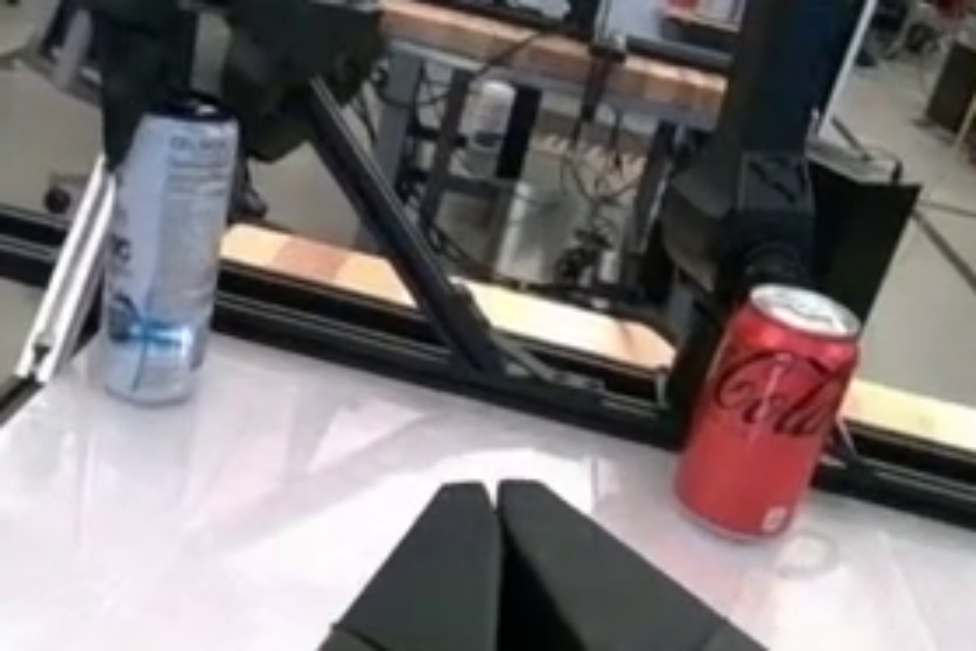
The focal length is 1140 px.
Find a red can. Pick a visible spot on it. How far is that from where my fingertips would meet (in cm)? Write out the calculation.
Where the fingertips would meet: at (491, 546), depth ≈ 10.9 cm
Red can: at (778, 383), depth ≈ 56.4 cm
Forward = object depth − fingertip depth = 56.4 − 10.9 = 45.5 cm
Right of the fingertips ≈ 18.7 cm
Down from the fingertips ≈ -0.3 cm
Distance = √(forward² + right² + down²) = √(45.5² + 18.7² + (-0.3)²) = 49.2 cm
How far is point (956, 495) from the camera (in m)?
0.663
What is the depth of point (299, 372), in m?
0.681
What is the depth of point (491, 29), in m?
2.110
